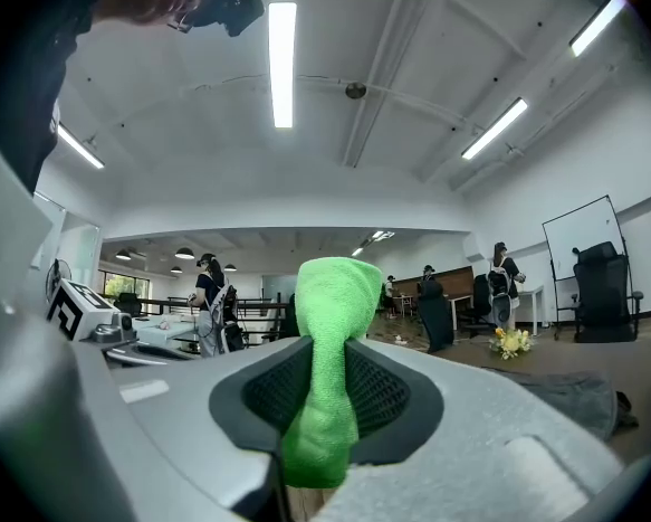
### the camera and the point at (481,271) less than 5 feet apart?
no

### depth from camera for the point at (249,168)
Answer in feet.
8.2 feet

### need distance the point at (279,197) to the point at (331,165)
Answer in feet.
3.5 feet

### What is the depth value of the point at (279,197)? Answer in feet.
8.1 feet

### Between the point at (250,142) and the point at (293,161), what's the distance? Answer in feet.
2.5 feet

